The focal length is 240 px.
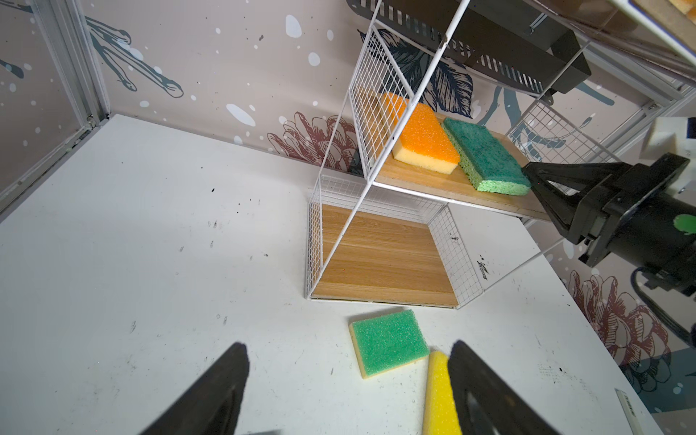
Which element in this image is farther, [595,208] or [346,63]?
[346,63]

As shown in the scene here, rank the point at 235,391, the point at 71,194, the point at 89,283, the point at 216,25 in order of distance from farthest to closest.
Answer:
the point at 216,25 > the point at 71,194 > the point at 89,283 > the point at 235,391

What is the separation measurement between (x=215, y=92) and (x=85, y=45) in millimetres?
206

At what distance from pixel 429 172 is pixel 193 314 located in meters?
0.339

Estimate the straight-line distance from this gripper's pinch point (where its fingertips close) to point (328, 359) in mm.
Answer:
291

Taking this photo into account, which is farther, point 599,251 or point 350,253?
point 350,253

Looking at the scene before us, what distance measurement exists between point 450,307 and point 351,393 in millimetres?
252

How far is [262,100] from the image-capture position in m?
0.534

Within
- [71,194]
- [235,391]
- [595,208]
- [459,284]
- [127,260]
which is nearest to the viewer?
[235,391]

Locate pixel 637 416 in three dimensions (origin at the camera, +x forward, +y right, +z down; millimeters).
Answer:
(470, 559, 368)

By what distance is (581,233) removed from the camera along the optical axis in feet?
0.756

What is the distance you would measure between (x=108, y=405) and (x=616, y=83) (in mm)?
1028

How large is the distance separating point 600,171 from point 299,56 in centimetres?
49.1

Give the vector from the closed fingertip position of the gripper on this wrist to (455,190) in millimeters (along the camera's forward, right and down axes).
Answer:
(162, 115, -72)

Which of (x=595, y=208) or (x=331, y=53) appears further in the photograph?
(x=331, y=53)

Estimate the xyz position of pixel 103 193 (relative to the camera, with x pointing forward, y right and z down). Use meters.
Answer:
(0.380, -0.378, -0.027)

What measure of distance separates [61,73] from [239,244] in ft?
1.392

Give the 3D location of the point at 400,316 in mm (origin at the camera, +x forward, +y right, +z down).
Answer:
(406, 89, 162)

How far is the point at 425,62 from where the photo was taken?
20.36 inches

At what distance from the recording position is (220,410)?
77 millimetres

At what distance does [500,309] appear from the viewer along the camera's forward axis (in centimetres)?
52.7

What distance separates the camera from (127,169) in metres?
0.419

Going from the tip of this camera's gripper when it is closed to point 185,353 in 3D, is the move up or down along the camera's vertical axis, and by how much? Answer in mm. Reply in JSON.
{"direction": "down", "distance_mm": 108}

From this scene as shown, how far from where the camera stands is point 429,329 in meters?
0.433

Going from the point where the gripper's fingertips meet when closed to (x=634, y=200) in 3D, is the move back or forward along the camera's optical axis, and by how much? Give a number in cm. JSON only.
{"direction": "forward", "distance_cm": 9.3}

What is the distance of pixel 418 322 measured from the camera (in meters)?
0.435

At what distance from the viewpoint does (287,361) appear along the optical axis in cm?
32.6
